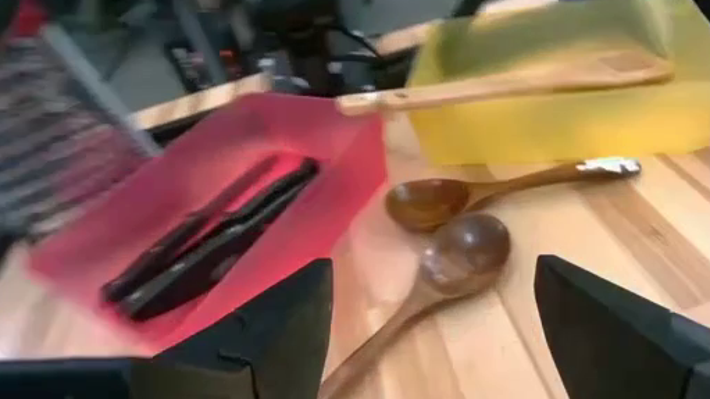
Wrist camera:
**Question:** Is the handle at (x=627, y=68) closer to the right or left edge of the photo?
**Answer:** right

**Question:** Imagine wiping the image blank with a sideways stroke beginning at the left border. Does the handle vanish ahead of the centre point?
**Answer:** no

